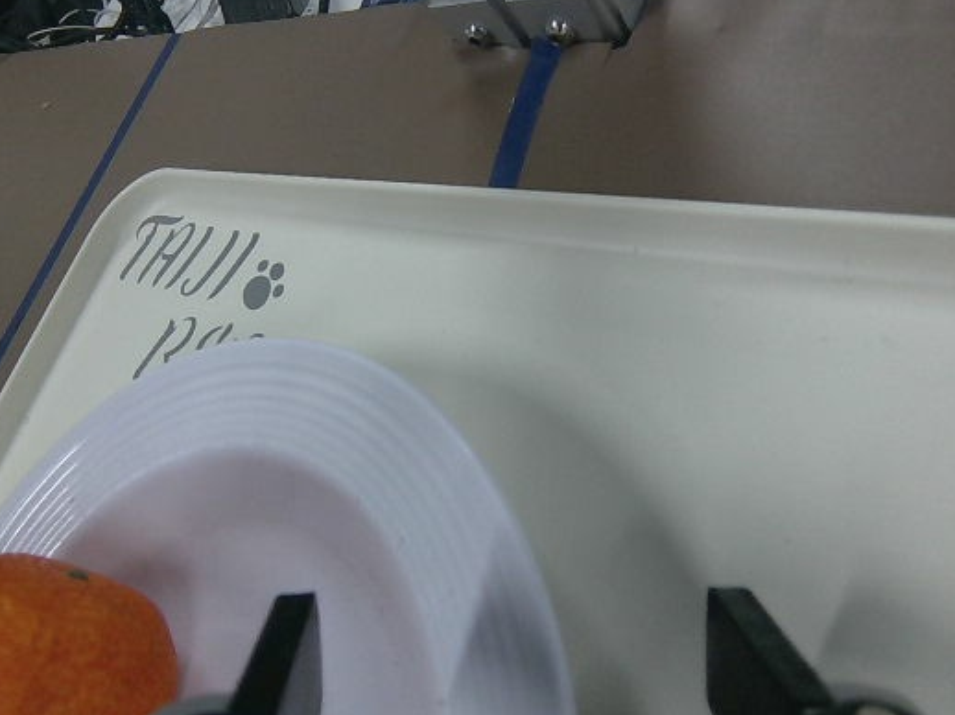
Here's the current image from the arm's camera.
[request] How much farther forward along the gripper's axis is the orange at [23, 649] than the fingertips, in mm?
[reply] Still 24 mm.
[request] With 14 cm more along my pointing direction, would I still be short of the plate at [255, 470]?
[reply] No
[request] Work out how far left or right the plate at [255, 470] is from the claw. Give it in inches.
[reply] Something like 2.4 in to the left.
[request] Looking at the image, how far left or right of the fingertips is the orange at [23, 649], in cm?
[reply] About 10.4 cm to the left.
